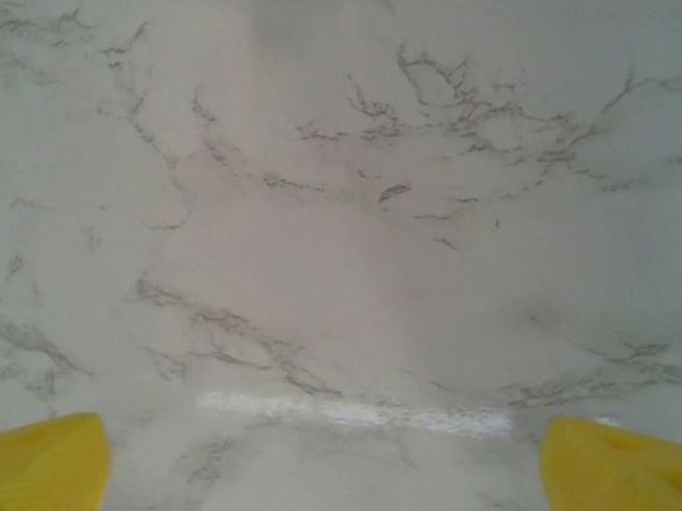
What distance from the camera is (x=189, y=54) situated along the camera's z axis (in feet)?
0.783

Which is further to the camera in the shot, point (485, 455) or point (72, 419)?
point (485, 455)

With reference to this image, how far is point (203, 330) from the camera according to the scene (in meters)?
0.267

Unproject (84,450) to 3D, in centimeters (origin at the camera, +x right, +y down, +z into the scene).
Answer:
(-4.4, 3.4, 8.5)

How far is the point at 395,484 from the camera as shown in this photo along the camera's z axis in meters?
0.261

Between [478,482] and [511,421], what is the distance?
37 mm

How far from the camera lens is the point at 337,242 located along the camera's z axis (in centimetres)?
24.2

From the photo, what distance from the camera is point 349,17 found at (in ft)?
0.722

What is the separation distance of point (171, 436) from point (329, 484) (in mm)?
95

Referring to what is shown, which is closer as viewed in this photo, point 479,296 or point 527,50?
point 527,50

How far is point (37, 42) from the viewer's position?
0.835ft

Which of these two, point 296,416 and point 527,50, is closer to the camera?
point 527,50

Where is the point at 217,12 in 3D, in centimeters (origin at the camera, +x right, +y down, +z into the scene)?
(-5.8, -11.5, 23.2)

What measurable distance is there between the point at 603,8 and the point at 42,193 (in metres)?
0.287

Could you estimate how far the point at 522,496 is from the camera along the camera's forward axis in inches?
9.76

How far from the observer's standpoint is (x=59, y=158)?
26.6 cm

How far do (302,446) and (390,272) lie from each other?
10.8 cm

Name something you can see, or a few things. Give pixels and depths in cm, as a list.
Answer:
- bare marble counter [321, 193]: 23.9 cm
